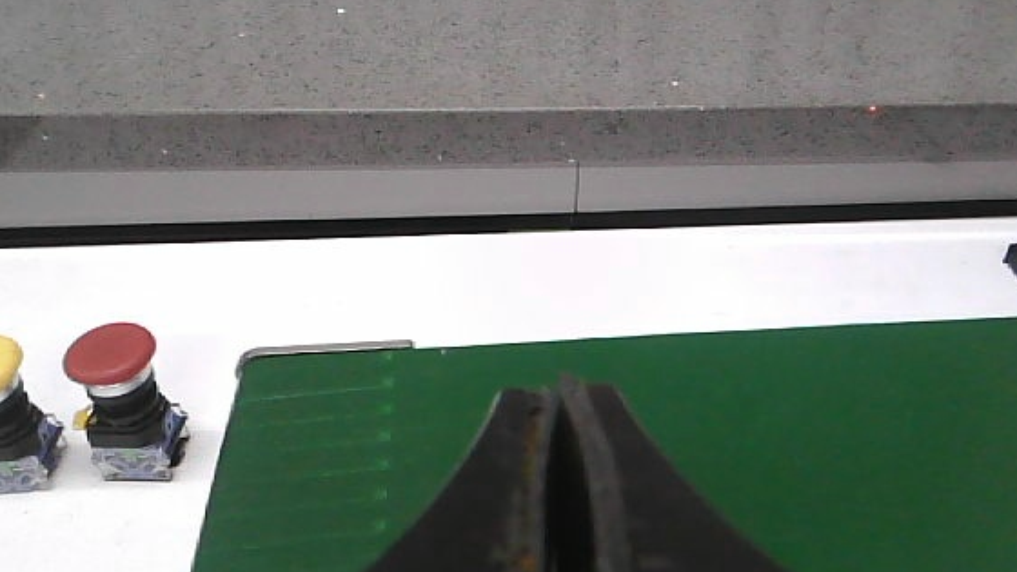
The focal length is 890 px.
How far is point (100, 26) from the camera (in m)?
0.620
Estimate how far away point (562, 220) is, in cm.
61.0
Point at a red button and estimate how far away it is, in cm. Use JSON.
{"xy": [117, 373], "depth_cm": 39.2}
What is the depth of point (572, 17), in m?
0.653
